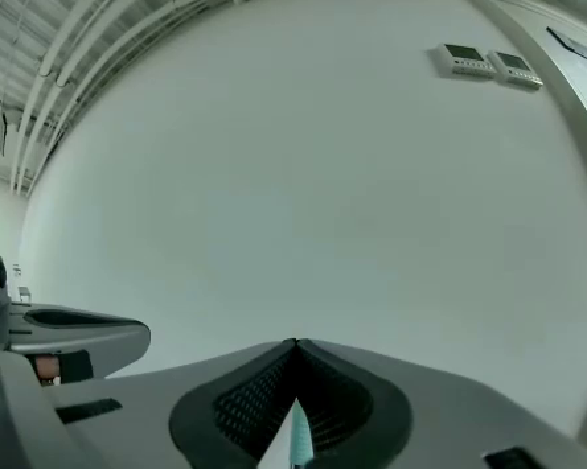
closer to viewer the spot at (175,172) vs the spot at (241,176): The spot at (241,176).
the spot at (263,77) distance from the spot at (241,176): 23.0 cm.
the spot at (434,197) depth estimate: 19.7 cm.
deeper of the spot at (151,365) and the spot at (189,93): The spot at (189,93).
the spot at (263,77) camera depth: 33.2 cm.
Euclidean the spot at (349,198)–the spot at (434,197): 9.8 cm.
